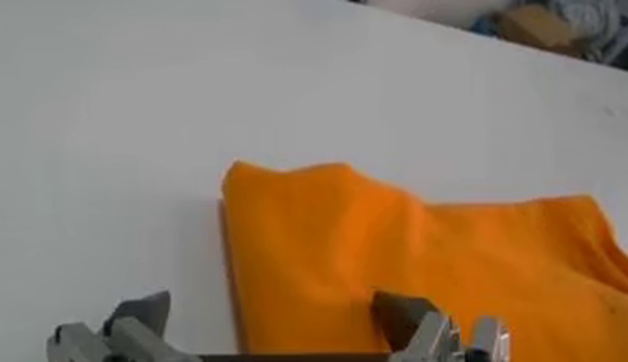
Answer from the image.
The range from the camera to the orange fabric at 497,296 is 11.4 inches.
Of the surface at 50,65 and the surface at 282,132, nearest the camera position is the surface at 50,65.
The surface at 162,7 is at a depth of 17.1 inches.
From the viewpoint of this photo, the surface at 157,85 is 13.6 inches away.
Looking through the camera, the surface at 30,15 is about 13.6 inches away.
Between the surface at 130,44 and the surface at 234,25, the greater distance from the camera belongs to the surface at 234,25.
